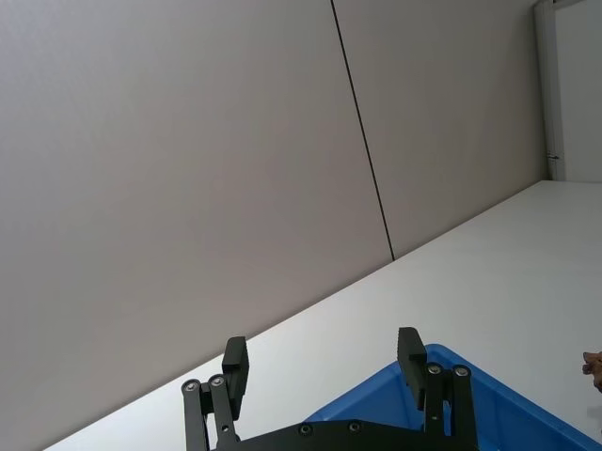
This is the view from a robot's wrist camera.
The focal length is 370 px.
Q: How far does the camera sit from point (209,198) (centimeters)? Tell me briefly.
A: 48.6 cm or so.
Q: Tell me the distance from the camera to point (101,300). Report lengths in centimeters. Tell me briefly.
A: Roughly 44.0 cm.
Q: Which one's further back, point (340,370) or point (411,23)? Tell me briefly.
A: The more distant is point (411,23).
Q: Camera distance of point (218,147) (centimeters)? Tell me briefly.
A: Its depth is about 48.7 cm.
Q: Is point (182,89) nearer to the point the photo was taken from than point (567,367)? True or false?
A: False
